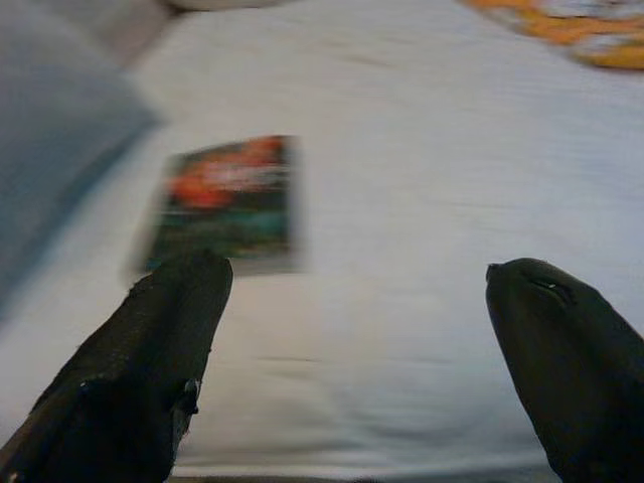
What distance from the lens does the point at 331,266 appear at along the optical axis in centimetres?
35.3

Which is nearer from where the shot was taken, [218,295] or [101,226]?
[218,295]

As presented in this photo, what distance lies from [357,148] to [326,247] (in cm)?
16.4

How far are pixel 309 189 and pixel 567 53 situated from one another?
1.512 feet

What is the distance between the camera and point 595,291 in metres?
0.076

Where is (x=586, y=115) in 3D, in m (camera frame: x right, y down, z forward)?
(0.303, -0.152, 0.469)

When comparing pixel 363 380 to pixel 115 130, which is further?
pixel 115 130

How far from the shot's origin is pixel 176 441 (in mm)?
72

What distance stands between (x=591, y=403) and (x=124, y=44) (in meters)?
0.968

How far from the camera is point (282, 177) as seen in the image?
1.414 feet

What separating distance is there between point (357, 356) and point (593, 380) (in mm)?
256

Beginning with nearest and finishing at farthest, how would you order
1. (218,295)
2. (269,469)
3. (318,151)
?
(218,295) → (269,469) → (318,151)

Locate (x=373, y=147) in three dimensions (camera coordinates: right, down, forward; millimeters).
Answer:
(56, -114, 476)

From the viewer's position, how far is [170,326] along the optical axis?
67 millimetres

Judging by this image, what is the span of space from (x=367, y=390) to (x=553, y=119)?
39.0 centimetres

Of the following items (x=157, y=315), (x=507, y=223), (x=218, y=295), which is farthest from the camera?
(x=507, y=223)

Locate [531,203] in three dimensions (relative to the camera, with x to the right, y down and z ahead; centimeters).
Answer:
(19.1, -3.8, 37.5)

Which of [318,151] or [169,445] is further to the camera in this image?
[318,151]

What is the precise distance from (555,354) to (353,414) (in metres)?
0.238

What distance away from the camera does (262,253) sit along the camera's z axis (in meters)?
0.357

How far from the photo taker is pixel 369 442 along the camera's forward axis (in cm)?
27.2

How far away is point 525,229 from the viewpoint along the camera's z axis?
35.5 centimetres

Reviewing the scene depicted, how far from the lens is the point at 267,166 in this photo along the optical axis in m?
0.447
